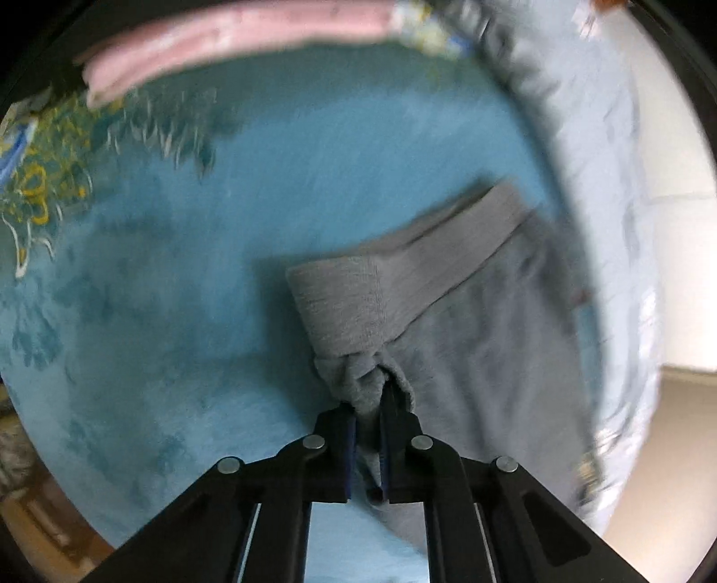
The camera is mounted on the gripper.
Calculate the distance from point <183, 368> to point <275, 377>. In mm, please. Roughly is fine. 58
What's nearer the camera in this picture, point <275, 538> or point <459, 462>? point <275, 538>
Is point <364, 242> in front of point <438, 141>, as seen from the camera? yes
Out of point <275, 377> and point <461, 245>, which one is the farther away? point <461, 245>
